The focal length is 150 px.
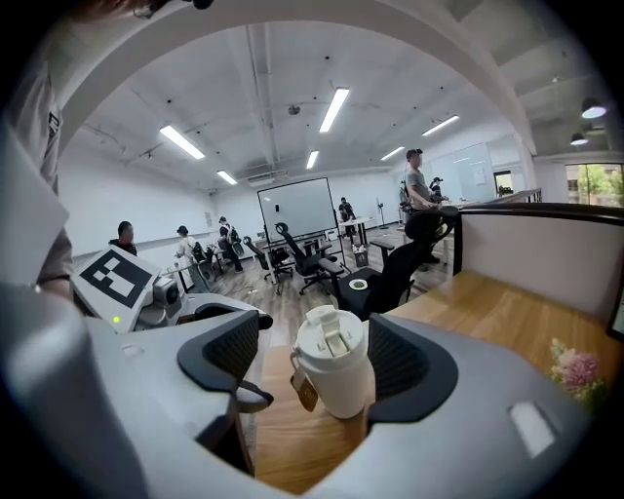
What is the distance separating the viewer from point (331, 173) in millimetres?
5671

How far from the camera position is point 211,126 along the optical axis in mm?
2272

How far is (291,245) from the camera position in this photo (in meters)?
2.02

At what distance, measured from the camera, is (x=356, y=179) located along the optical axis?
5786mm

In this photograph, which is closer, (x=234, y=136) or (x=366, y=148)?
(x=234, y=136)

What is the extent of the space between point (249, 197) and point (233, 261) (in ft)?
8.84

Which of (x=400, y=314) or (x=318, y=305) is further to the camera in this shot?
(x=318, y=305)

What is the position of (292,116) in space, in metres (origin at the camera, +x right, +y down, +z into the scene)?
(-0.481, -3.171, 2.938)

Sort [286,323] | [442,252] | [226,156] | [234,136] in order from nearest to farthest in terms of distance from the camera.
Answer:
[286,323] → [442,252] → [234,136] → [226,156]

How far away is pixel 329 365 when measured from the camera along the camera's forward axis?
0.385ft

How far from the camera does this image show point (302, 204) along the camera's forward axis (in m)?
2.49

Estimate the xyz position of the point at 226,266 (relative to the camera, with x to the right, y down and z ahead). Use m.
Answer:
(-3.247, 0.829, 5.159)

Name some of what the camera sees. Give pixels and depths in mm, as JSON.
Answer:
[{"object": "bottle", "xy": [333, 369], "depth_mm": 116}]

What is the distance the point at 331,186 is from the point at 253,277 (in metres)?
4.53

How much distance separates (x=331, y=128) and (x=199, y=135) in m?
3.59

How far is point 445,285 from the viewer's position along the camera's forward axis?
43.0cm

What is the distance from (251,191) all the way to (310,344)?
628.8 centimetres

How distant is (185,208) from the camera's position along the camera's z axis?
3764mm
